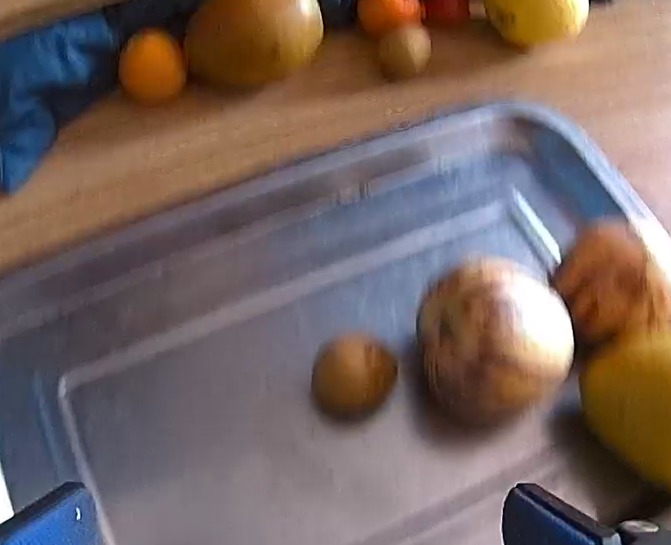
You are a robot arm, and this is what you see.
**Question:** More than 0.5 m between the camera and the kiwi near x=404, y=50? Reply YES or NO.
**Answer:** NO

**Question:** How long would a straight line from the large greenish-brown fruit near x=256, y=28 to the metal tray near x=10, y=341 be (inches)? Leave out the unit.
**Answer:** 6.8

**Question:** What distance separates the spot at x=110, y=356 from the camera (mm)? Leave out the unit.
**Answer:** 232

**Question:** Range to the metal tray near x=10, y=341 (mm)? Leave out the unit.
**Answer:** 233

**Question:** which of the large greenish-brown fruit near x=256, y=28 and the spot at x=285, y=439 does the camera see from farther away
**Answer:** large greenish-brown fruit near x=256, y=28

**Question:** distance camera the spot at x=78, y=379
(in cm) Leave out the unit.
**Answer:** 22.7

